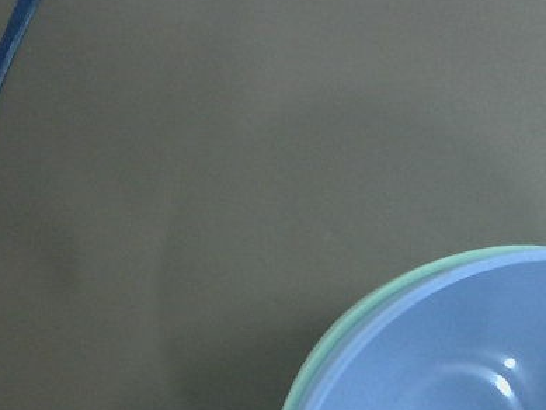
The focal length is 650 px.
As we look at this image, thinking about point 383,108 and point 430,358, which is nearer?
point 430,358

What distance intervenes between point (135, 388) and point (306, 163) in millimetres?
108

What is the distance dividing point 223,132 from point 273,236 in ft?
0.145

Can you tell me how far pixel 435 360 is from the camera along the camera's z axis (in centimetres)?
23.1

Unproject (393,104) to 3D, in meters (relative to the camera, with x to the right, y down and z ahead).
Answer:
(0.047, -0.039, 0.257)

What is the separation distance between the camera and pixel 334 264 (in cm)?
25.4

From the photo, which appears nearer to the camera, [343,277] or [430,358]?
[430,358]

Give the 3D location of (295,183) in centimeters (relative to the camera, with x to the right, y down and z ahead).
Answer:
(0.9, -0.8, 25.3)

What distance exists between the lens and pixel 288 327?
0.826 ft

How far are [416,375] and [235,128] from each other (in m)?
0.112

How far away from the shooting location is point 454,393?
23.4 cm

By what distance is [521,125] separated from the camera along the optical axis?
0.262 metres

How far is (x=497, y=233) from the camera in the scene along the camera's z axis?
0.854 feet

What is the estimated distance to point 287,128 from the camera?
0.253 m

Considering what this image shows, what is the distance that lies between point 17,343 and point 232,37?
142mm

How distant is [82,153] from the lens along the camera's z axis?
9.63 inches

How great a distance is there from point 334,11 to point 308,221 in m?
0.082

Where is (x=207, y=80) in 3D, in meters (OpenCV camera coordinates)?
(-0.025, -0.048, 0.250)

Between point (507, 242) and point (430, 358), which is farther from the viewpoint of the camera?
point (507, 242)

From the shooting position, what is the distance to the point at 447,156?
0.849ft
